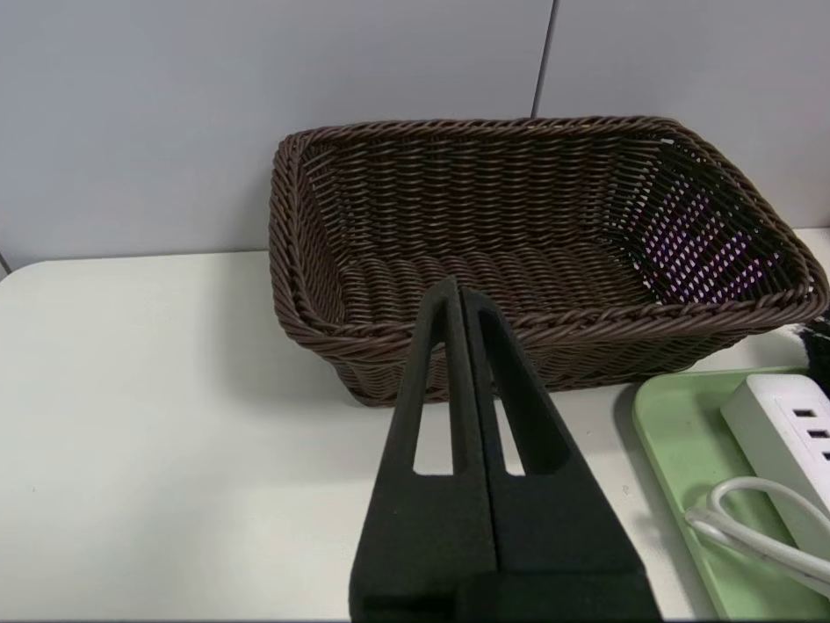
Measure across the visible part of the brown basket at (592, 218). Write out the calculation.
Actual size ≈ 29.7 cm
Edge pixels: (271, 272), (789, 229)
Size in the image = sqrt((789 - 271)^2 + (272 - 229)^2) = 520 px
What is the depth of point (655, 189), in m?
0.422
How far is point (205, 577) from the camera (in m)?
0.280
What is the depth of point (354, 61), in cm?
36.5
